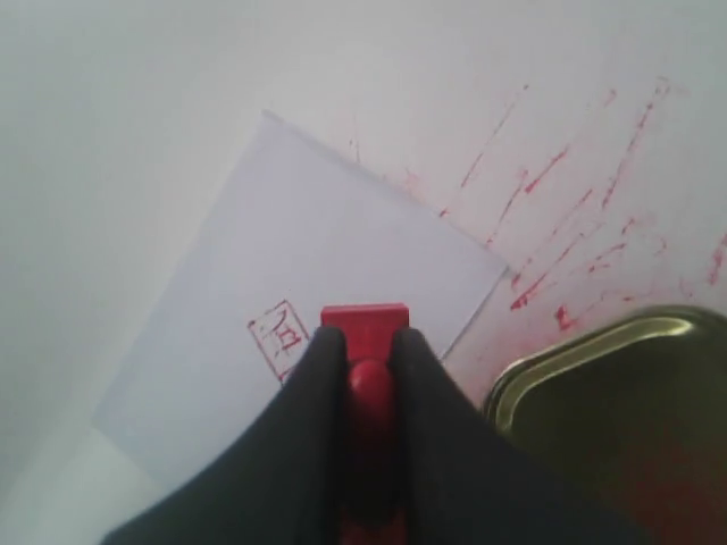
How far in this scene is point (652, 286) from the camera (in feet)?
0.54

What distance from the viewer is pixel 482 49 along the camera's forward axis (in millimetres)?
178

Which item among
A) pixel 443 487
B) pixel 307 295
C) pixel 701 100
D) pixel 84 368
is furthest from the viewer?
pixel 84 368

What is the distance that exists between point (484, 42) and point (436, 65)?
0.02 m

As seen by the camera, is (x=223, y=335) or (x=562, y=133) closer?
(x=562, y=133)

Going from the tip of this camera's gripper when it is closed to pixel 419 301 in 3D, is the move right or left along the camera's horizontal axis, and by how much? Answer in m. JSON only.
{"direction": "right", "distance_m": 0.020}

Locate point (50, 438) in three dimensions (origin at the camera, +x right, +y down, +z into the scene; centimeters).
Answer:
(-13.4, 8.1, 24.3)

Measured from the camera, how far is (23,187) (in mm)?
241

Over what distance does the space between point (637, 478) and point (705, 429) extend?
0.95 inches

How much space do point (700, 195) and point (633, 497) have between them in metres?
0.09

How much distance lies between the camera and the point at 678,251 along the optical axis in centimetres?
16.3

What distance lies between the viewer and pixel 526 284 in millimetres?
177

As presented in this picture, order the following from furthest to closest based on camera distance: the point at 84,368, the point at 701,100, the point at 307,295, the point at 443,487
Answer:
the point at 84,368 → the point at 307,295 → the point at 701,100 → the point at 443,487

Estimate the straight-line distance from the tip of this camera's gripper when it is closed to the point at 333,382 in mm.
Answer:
20

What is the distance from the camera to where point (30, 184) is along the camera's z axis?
23.9 cm

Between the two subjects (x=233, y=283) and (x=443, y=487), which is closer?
(x=443, y=487)

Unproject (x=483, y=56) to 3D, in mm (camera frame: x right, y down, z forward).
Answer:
(38, -61, 178)

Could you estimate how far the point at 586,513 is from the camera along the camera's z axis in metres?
0.06

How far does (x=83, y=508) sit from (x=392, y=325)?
19.5 cm

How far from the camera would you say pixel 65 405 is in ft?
0.79

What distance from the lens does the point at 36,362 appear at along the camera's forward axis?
0.799ft

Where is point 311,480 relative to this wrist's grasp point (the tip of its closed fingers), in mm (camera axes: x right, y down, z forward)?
(-7, 3, -35)

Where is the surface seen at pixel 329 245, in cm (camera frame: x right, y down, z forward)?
(-1.1, -0.1, 19.7)

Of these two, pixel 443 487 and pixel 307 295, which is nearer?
pixel 443 487

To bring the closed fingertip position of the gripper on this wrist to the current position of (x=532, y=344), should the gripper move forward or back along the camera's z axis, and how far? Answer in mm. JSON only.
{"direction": "forward", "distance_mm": 57}

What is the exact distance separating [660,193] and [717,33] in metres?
0.05

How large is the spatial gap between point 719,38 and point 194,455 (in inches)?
8.84
